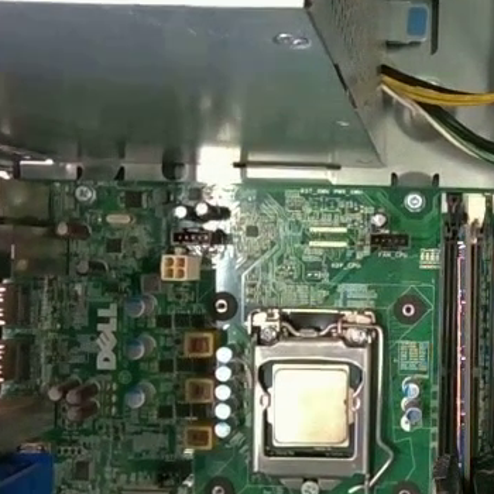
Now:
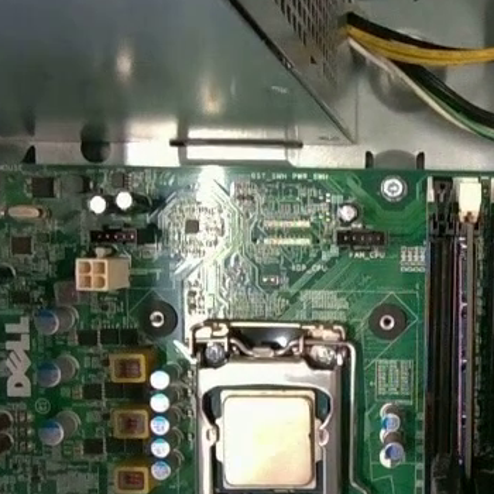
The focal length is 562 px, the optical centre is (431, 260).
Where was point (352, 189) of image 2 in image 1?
[381, 202]
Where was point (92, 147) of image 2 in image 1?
[168, 167]
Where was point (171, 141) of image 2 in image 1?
[234, 163]
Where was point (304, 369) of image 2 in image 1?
[341, 347]
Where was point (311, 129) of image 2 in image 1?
[353, 154]
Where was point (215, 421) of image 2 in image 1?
[267, 389]
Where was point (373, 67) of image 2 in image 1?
[398, 105]
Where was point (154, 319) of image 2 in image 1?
[219, 306]
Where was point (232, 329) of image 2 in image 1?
[282, 314]
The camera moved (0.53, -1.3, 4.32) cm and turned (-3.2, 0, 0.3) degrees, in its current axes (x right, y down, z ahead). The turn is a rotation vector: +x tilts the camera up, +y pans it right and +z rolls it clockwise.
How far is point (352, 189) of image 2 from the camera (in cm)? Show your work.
Same point in image 1: (381, 202)
Lens distortion: small
Corrected for the turn = (381, 202) rotated by (3.2, 0, -0.3) degrees = (380, 170)
Disparity in x = 380 − 352 = 28 px
Pixels from centre = 380 − 431 = -51 px
Depth = (focal length × move right − pixels from centre × move ahead) / disparity = (562 × 0.53 − (-51) × 4.32) / 28 = (297.86 − (-220.32)) / 28 = 518.18 / 28 = 18.5 cm
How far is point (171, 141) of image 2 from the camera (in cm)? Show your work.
Same point in image 1: (234, 163)
Lens distortion: small
Corrected for the turn = (234, 163) rotated by (3.2, 0, -0.3) degrees = (231, 131)
Disparity in x = 231 − 171 = 60 px
Pixels from centre = 231 − 431 = -200 px
Depth = (focal length × move right − pixels from centre × move ahead) / disparity = (562 × 0.53 − (-200) × 4.32) / 60 = (297.86 − (-864)) / 60 = 1161.86 / 60 = 19.4 cm
